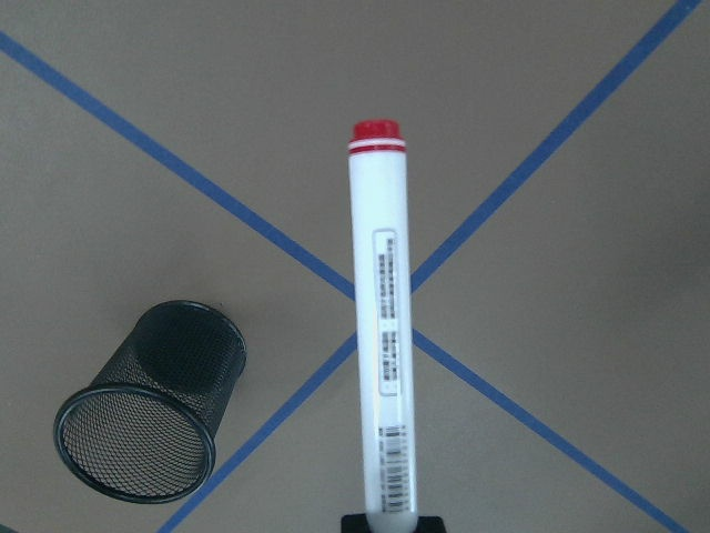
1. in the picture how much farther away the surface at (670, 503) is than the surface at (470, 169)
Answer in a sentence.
My estimate is 14.0 centimetres.
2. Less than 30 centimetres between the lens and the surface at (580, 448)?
no
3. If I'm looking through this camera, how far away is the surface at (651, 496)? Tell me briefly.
45.1 centimetres.
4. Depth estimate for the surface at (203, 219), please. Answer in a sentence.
I'd say 33.4 centimetres.
